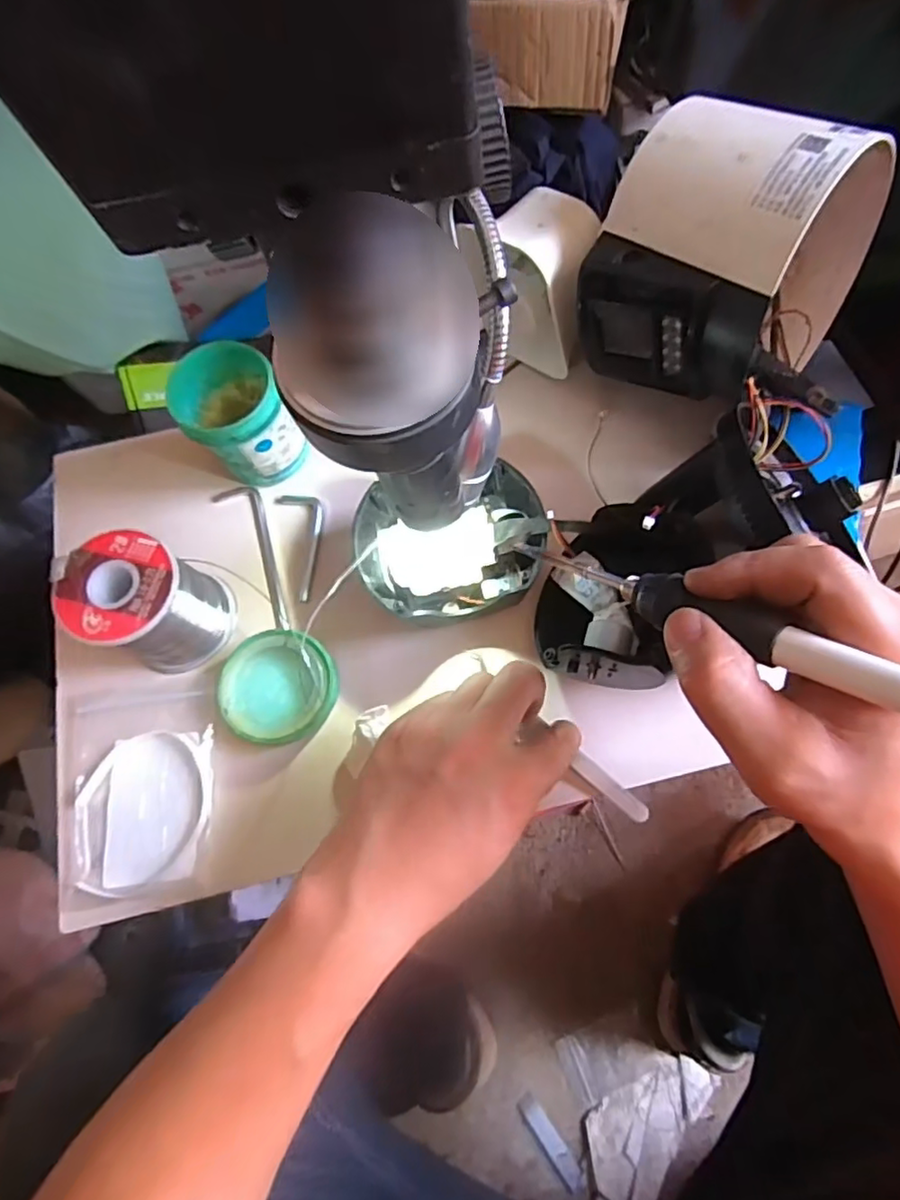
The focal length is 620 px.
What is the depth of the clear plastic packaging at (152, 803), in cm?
34.8
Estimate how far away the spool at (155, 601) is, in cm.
35.4
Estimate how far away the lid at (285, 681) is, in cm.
36.1
